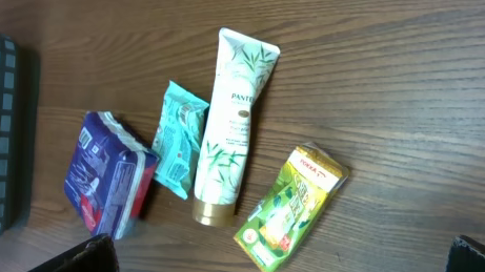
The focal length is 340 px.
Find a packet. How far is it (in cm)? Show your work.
Position in the image: (284, 215)
Edge pixels: (252, 260), (327, 154)
Apparent span = √((327 − 252)² + (260 − 154)²) = 130 px
Physical span ≈ 13.2 cm
Depth = focal length × physical span / apparent span = 340 × 13.2 / 130 = 34.5 cm
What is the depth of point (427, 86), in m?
0.33
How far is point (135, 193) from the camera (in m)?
0.43
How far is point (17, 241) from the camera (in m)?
0.61
